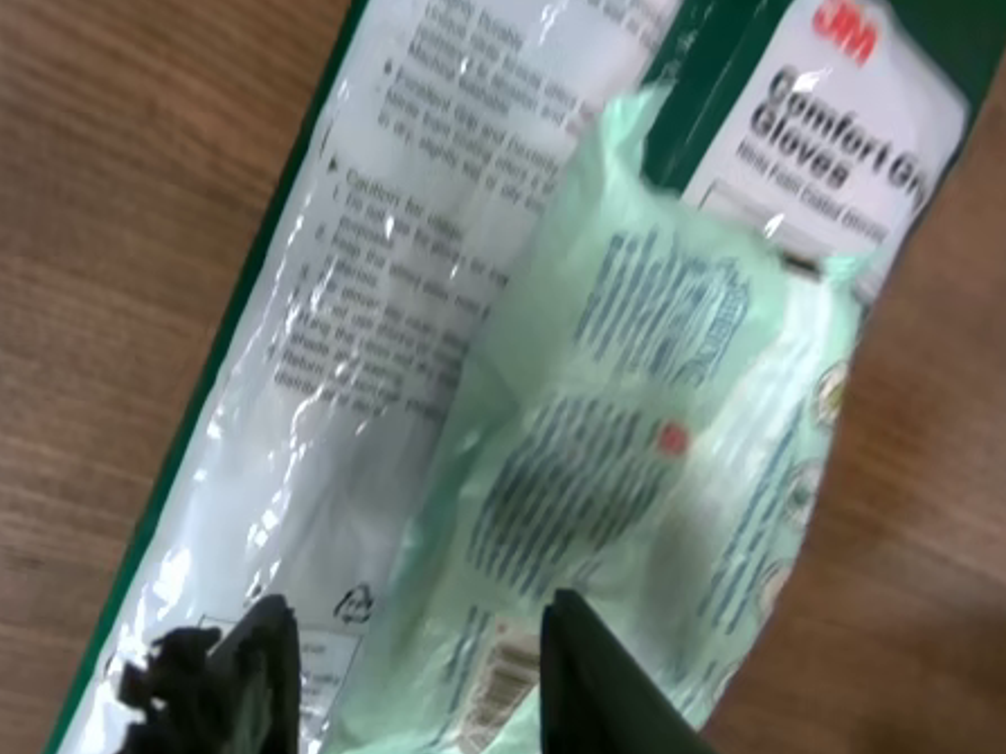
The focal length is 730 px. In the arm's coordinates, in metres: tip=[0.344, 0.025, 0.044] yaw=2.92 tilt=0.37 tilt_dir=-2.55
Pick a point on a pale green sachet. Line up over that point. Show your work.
Pale green sachet: pixel (640, 426)
Spot straight below the gripper: (351, 493)
Offset right in the image ≈ 0.040 m
Offset up in the image ≈ 0.021 m
Image right, in the arm's axes = (cos(yaw), sin(yaw)) = (cos(2.92), sin(2.92)) = (-0.976, 0.220)
Image up, in the arm's axes = (-sin(yaw), cos(yaw)) = (-0.220, -0.976)
Move = offset right × image right + offset up × image up = 0.040 × (-0.976, 0.220) + 0.021 × (-0.220, -0.976) = (-0.044, -0.012) m
Target = tip + move = (0.344, 0.025) + (-0.044, -0.012) = (0.300, 0.013) m
Distance to move = √((-0.044)² + (-0.012)²) = 0.046 m
Lined up before the move (within 0.02 m)? 0.046 ≥ 0.02, so no
